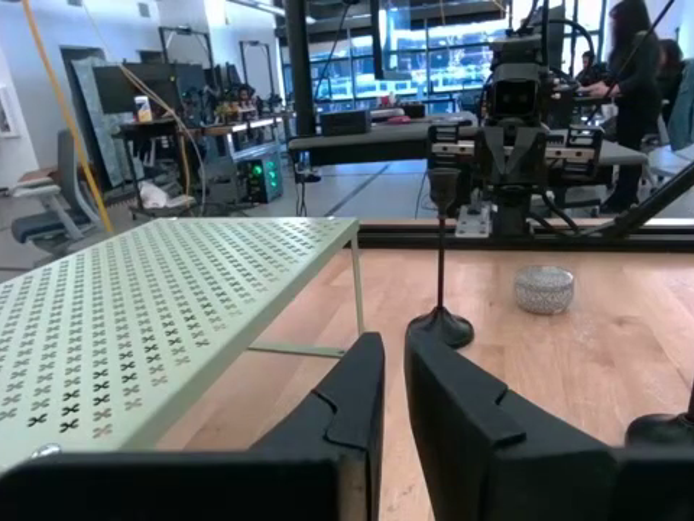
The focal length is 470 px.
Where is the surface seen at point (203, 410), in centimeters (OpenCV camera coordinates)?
(-12.3, 12.8, 39.8)

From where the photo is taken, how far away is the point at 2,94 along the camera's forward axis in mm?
4788

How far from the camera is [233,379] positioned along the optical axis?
43.7 centimetres

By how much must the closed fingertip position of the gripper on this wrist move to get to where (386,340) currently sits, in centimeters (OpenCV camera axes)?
(3.1, 6.3, 37.5)

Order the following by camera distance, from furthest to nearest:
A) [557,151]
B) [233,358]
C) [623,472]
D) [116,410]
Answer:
[557,151], [233,358], [116,410], [623,472]

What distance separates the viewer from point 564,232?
693 mm

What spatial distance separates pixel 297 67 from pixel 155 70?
142.67 inches

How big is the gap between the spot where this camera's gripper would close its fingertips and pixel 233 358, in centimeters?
13.8

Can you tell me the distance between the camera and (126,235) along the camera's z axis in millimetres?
433

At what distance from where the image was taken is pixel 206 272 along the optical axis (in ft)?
1.05

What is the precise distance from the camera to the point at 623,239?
662 mm

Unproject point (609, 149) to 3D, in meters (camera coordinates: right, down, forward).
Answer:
(0.609, -0.257, 1.084)

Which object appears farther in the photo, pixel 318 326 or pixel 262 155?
pixel 262 155

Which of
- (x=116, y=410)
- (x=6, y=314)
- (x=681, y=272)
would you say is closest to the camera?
(x=116, y=410)

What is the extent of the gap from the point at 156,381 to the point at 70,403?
3.3 cm

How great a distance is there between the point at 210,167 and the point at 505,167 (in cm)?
449.6

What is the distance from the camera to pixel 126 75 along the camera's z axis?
405.6cm

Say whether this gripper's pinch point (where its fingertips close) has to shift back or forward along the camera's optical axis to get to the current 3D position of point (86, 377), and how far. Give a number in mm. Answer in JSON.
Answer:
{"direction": "forward", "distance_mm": 95}

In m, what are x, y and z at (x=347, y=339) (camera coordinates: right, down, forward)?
(0.000, 0.083, 0.491)

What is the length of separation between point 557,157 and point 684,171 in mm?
238

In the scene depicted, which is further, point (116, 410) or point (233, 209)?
point (233, 209)

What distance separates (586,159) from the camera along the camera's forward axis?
0.50 m

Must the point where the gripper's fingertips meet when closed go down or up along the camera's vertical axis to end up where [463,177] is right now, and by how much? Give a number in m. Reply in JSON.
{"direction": "up", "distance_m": 0.115}

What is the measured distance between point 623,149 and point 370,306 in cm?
87.2

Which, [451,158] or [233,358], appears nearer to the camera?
[233,358]

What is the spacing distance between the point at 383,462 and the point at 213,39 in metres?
5.25

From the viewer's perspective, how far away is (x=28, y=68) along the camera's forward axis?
15.648 feet
